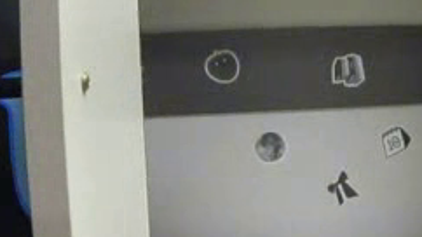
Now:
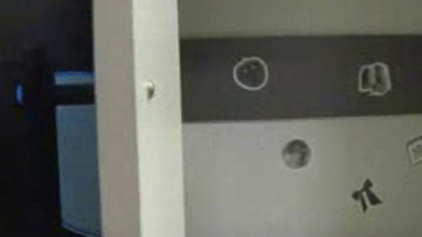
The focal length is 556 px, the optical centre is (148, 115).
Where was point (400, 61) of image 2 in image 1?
[374, 53]
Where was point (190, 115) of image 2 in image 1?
[156, 109]
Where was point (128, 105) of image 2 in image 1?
[55, 96]
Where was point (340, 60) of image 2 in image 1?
[314, 52]
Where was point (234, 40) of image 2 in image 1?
[206, 34]
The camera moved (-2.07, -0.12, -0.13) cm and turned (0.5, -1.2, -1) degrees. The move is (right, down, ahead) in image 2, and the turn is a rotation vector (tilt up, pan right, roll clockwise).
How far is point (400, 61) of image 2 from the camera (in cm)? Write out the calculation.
Match in image 1: (374, 53)
Lens distortion: too large to triangulate
Depth by eye ≈ 72.2 cm
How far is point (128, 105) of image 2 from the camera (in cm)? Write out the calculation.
Match in image 1: (55, 96)
Lens distortion: small
Without the rotation = (55, 96) rotated by (-0.5, 1.2, 1) degrees = (67, 99)
Disparity in x = 67 - 128 = -61 px
Pixels from centre = 67 - 148 = -81 px
Depth = (focal length · move right - pixels from centre · move ahead) / disparity = (556 · (-2.07) - (-81) · (-0.13)) / (-61) = (-1150.92 - 10.53) / (-61) = -1161.45 / (-61) = 19.0 cm
